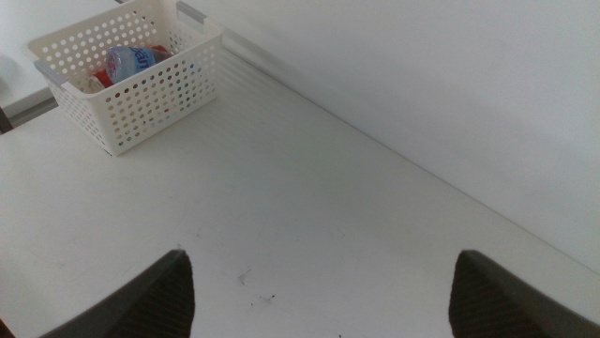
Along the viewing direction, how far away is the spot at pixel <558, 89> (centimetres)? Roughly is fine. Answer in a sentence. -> The distance between the lens and the spot at pixel <558, 89> is 53 cm.
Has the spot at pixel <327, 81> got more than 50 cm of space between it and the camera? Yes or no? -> Yes.
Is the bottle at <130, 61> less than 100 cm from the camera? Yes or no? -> Yes.
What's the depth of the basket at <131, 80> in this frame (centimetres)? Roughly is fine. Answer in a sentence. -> Relative to the camera, the basket at <131, 80> sits at a depth of 62 cm.
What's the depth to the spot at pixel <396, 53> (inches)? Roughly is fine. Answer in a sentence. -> Along the camera's viewing axis, the spot at pixel <396, 53> is 26 in out.
